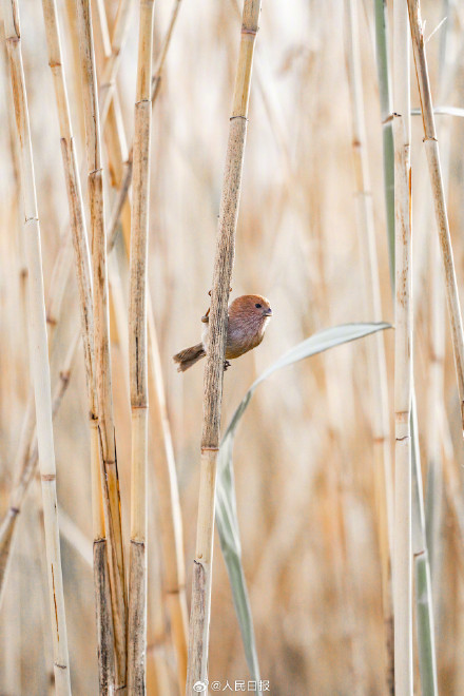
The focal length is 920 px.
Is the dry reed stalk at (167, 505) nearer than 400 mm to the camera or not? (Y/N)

N

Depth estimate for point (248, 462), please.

Somewhere near 1267 mm.

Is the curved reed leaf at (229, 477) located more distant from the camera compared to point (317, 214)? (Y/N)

N

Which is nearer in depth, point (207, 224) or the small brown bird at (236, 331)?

The small brown bird at (236, 331), by the look of it.

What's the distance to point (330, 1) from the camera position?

It's 1185 mm away.

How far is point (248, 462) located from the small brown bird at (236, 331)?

About 628 mm apart.

